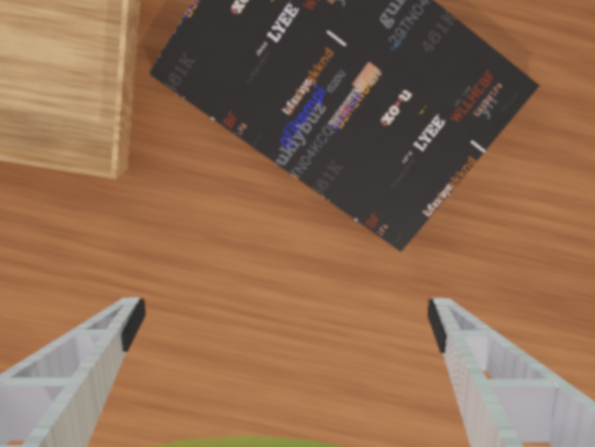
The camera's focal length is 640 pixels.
Which is closest to the camera between the book at x=345, y=83 and the surface at x=409, y=391?
The book at x=345, y=83 is closest.
Depth reading at the tray at x=43, y=62?
Roughly 446 mm from the viewpoint.
Distance of the surface at x=398, y=6 from the lens?
It's about 414 mm away.
